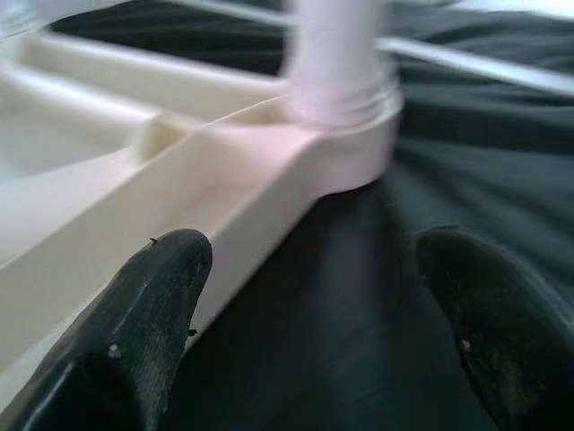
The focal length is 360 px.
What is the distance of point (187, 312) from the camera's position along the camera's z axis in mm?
80

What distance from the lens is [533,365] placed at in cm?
6.2

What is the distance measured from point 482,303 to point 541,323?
13 mm

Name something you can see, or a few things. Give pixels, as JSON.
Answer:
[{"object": "leg", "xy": [336, 54]}]

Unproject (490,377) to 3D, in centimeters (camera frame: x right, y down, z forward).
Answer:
(4.0, 3.3, 7.1)

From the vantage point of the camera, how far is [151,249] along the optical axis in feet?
0.282

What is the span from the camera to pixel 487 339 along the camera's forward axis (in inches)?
2.84

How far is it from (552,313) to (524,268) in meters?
0.011

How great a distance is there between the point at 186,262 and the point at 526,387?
2.75 inches

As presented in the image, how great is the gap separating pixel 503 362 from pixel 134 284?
7.1 cm

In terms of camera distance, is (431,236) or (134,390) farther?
(431,236)

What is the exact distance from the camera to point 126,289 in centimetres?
6.6

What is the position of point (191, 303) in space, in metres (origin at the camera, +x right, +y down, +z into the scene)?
(-0.022, 0.021, 0.082)

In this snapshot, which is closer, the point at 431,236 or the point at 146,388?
the point at 146,388

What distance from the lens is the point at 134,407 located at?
0.062 metres

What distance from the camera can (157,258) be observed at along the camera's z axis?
0.077 metres

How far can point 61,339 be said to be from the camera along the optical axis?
0.061m
